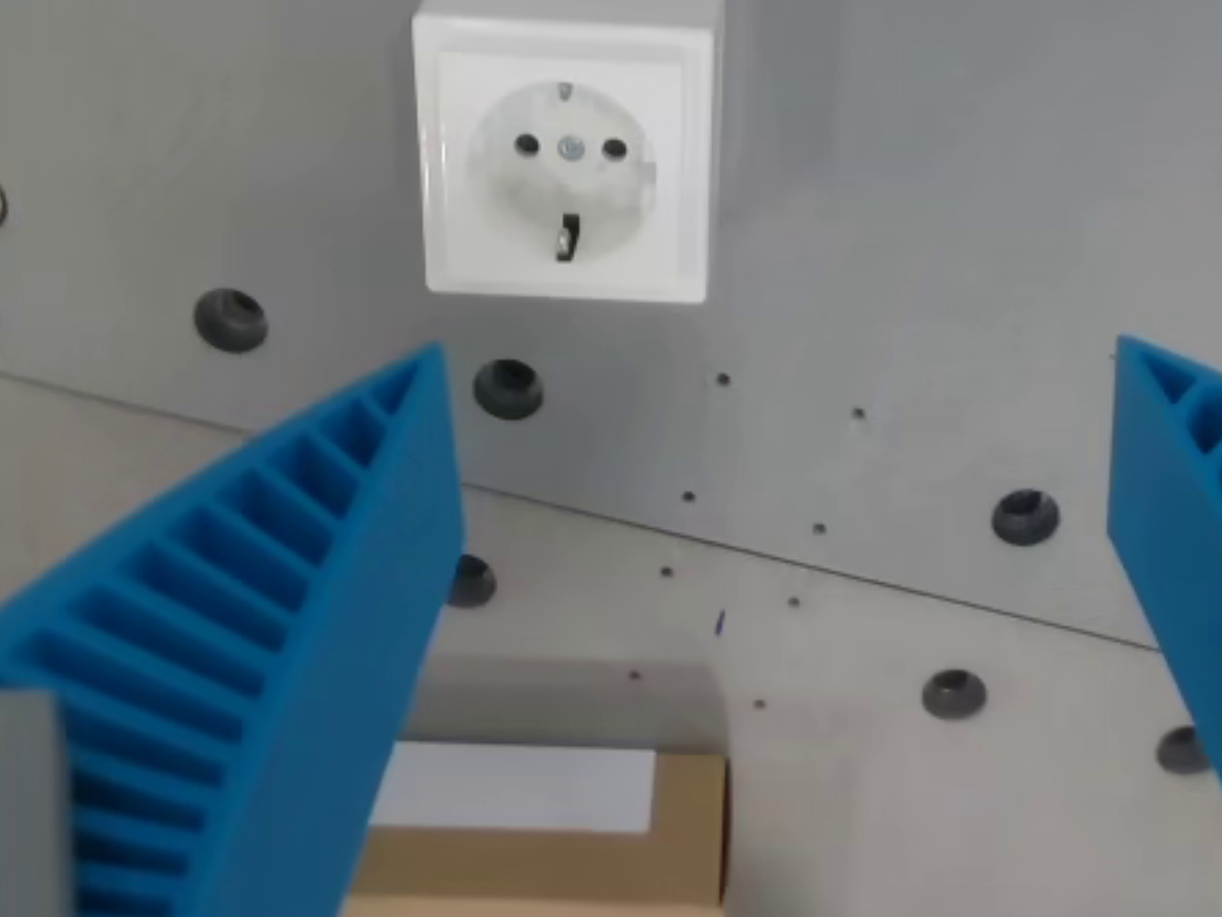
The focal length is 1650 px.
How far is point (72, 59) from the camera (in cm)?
38.7
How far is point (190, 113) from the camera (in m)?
0.393
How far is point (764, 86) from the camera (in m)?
0.389
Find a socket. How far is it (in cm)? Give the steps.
Position in the image: (564, 78)
Endpoints: (419, 125), (715, 138)
Size in the image = √((715 − 419)² + (138 − 125)²) = 296 px
Physical size ≈ 6.2 cm
Distance = focal length × physical size ÷ size in the image = 1650 × 6.2 ÷ 296 = 34.6 cm
